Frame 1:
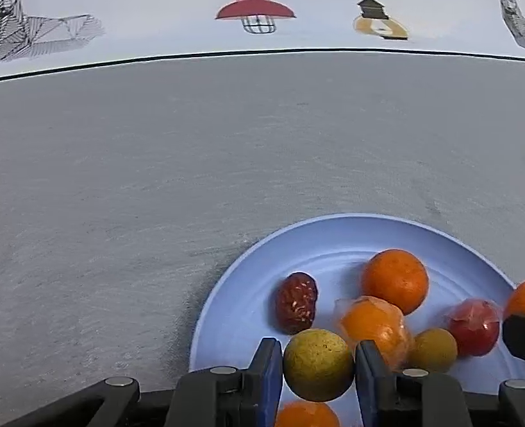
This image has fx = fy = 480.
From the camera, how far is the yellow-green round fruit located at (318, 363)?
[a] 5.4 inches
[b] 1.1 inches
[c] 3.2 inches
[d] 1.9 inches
a
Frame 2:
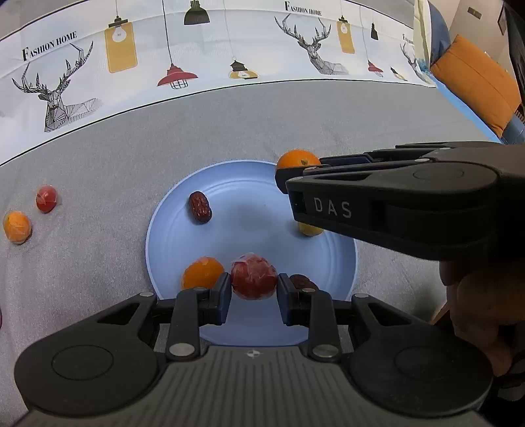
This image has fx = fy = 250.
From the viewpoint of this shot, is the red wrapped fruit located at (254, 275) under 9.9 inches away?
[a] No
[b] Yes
b
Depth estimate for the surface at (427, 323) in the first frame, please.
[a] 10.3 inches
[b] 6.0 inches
a
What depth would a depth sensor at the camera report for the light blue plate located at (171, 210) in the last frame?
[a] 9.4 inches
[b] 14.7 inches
a
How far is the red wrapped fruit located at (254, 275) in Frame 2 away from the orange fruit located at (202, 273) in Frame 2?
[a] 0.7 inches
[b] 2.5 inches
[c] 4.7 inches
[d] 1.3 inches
b
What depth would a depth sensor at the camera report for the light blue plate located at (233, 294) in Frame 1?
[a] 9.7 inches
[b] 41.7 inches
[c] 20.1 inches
a
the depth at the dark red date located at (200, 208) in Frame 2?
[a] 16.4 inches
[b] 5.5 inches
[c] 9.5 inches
c
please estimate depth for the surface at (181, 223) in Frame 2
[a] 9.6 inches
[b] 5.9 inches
a
